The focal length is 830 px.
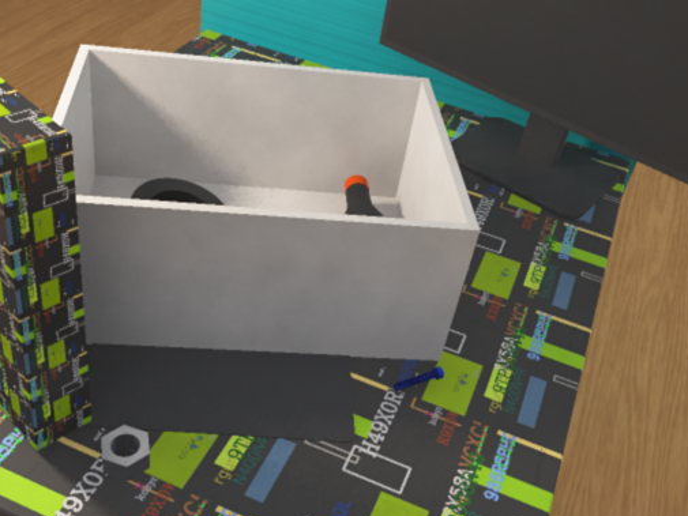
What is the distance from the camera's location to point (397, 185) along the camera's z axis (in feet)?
3.525

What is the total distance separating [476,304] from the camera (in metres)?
0.945

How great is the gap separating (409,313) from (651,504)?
1124 mm

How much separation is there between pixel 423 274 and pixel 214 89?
1.174 ft

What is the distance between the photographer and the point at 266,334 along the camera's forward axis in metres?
0.821

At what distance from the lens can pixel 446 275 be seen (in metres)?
0.791

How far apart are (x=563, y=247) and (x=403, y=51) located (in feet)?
1.306

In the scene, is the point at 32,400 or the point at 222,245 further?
the point at 222,245

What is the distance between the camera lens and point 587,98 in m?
1.100

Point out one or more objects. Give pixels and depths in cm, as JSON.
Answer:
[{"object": "nut", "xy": [128, 463], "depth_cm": 68.6}, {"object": "monitor", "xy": [628, 12], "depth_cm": 102.1}]

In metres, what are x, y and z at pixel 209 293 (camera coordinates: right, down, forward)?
(-0.127, 0.033, 0.782)

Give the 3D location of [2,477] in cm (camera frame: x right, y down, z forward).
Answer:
(-28.2, 18.1, 68.2)

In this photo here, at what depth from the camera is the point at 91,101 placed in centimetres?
96.6

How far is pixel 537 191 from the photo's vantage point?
1136 millimetres

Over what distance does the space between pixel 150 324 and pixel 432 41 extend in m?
0.639

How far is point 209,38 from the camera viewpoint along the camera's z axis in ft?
4.534

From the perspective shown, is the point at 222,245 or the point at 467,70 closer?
the point at 222,245

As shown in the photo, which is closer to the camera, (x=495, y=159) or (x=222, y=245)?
(x=222, y=245)
